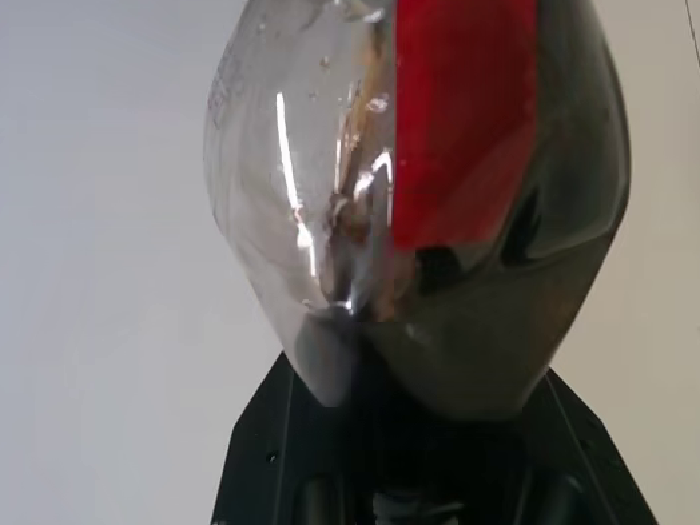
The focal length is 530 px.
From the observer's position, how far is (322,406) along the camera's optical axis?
0.071m

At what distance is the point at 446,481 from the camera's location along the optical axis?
70mm

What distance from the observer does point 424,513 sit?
0.071 metres

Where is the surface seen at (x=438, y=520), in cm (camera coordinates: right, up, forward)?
(1.2, -3.5, 7.2)

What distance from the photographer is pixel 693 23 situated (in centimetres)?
32.6

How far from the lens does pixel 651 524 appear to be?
59 millimetres

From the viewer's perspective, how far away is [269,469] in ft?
0.207

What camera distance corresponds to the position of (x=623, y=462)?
0.065 metres

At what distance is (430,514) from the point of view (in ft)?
0.235

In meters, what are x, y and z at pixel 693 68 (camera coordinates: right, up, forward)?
(0.212, 0.120, 0.320)

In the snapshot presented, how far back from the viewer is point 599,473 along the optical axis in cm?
6.3
